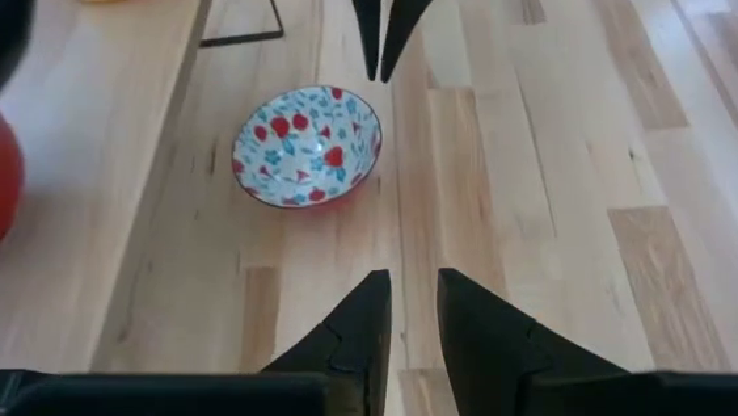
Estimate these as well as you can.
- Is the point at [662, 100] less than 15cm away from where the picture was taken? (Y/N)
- N
